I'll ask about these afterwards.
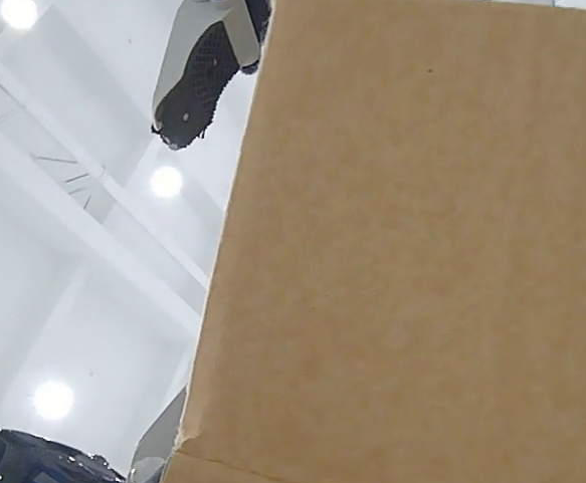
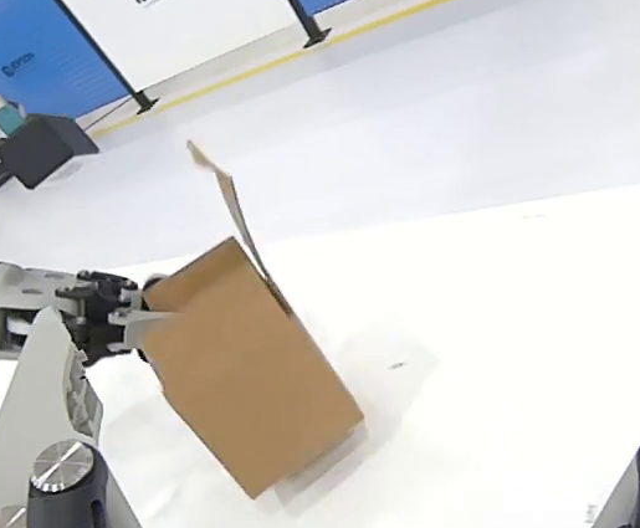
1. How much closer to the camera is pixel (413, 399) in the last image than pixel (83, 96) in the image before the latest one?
341.8 cm.
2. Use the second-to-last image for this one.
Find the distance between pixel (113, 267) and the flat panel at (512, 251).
375.0 cm.
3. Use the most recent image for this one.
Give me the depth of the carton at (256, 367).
33.1 cm.
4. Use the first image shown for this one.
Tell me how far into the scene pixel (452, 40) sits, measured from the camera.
7.1 cm.
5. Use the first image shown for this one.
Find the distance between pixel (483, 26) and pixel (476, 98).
1.2 cm.
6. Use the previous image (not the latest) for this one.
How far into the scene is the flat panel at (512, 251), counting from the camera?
5.8 cm.
